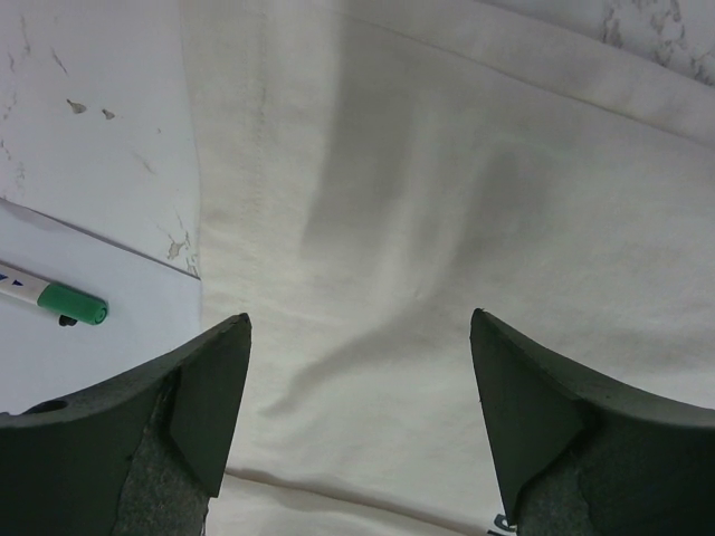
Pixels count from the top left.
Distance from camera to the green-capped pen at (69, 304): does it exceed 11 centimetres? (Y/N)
Y
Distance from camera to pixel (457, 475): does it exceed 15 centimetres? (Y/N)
Y
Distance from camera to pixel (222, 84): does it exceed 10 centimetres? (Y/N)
Y
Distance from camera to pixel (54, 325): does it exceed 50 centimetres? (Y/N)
N
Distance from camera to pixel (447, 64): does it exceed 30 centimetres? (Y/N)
N
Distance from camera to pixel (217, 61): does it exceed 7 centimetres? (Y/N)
Y
